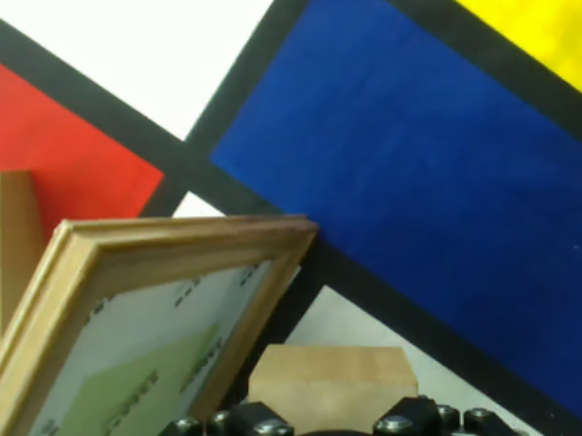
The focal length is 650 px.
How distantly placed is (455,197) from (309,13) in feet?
0.53

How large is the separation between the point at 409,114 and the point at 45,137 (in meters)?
0.26

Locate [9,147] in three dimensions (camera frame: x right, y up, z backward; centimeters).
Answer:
(-19.7, 4.9, -48.1)

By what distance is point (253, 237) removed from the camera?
0.35 metres

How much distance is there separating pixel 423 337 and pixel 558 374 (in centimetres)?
10.1

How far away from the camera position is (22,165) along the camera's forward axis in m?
0.48

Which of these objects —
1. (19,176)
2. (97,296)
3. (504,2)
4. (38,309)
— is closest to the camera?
(38,309)

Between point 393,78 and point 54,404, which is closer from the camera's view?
point 54,404

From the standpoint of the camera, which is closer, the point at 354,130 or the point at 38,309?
the point at 38,309

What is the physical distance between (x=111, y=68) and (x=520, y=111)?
0.28 meters

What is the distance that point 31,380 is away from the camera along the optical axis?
0.752ft

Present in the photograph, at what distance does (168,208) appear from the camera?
1.556 ft

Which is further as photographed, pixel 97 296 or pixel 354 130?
pixel 354 130

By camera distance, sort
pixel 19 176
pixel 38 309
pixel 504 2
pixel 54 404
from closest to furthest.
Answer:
pixel 38 309 < pixel 54 404 < pixel 504 2 < pixel 19 176

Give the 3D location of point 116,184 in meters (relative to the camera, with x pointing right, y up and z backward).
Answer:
(-0.123, 0.024, -0.476)

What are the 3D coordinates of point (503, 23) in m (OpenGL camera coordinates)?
(0.142, 0.130, -0.431)

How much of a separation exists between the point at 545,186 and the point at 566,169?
19mm

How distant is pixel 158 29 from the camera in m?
0.46

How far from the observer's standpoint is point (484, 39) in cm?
43.3

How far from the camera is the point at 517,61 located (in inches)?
17.03

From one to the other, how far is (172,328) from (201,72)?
0.19 metres

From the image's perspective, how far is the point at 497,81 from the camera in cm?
43.6

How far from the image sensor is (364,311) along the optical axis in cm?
46.9
